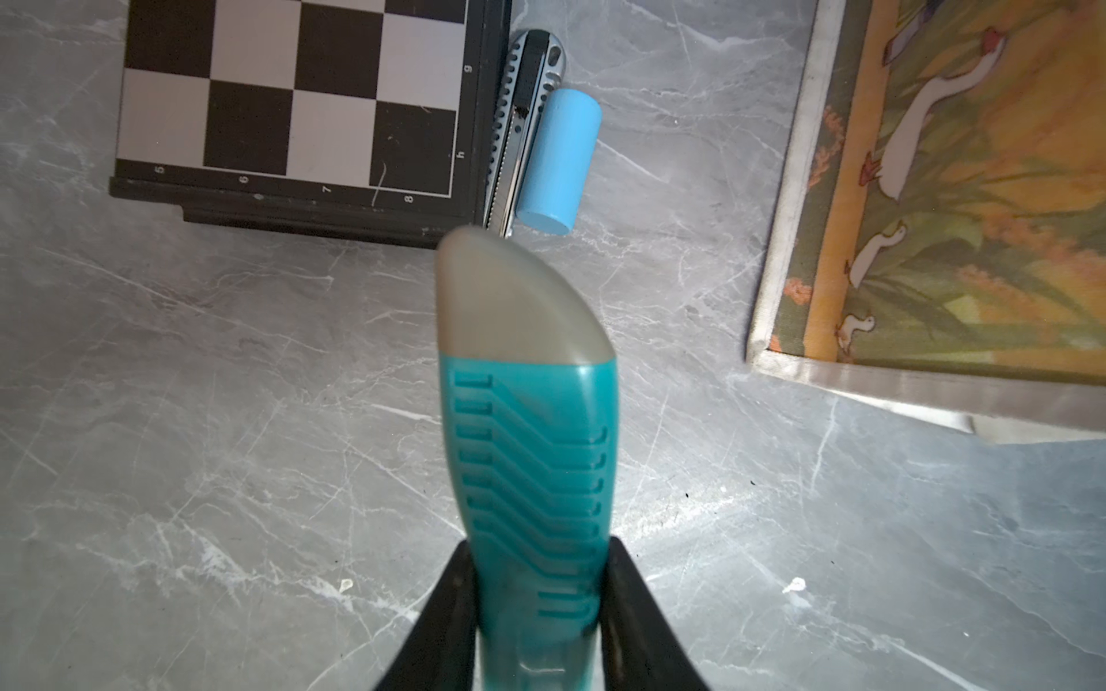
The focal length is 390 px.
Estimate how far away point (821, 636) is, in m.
0.218
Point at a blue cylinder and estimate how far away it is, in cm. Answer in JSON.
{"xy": [566, 137], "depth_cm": 18.3}
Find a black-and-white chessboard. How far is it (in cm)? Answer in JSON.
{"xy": [305, 116], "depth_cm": 16.7}
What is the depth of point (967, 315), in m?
0.138
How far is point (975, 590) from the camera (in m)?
0.222
